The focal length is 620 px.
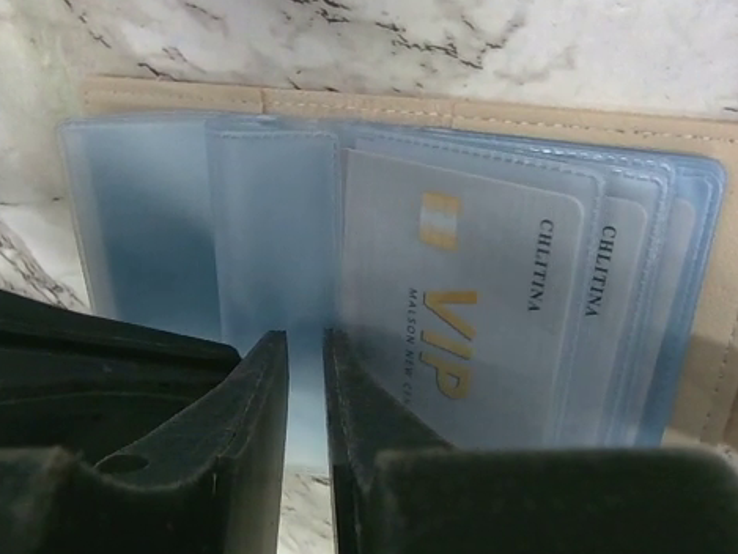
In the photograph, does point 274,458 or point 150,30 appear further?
point 150,30

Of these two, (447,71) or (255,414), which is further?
(447,71)

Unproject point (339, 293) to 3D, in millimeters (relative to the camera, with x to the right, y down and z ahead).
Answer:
(-7, 4, 146)

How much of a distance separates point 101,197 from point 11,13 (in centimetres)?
6.7

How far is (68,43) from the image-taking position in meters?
0.160

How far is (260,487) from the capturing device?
9.4 cm

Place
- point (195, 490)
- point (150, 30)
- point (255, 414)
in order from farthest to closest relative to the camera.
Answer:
1. point (150, 30)
2. point (255, 414)
3. point (195, 490)

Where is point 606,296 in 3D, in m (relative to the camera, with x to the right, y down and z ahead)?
(0.043, 0.004, 0.116)

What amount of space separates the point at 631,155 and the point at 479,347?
47mm

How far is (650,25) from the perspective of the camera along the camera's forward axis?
0.105m

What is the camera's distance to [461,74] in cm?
12.1

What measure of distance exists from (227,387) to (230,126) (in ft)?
0.216

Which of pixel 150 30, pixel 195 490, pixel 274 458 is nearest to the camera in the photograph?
pixel 195 490

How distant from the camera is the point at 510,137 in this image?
0.392 feet

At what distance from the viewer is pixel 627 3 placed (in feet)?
0.345

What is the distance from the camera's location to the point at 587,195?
0.111 meters

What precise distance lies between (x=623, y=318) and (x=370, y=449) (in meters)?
0.062

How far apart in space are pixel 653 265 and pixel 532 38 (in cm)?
4.6

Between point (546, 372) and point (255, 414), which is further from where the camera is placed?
point (546, 372)

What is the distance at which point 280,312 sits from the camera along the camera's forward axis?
150mm

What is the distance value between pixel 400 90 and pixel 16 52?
0.119 meters

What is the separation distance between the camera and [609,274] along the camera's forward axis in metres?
0.114

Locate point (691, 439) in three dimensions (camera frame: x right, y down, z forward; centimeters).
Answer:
(6.3, 3.2, 12.5)
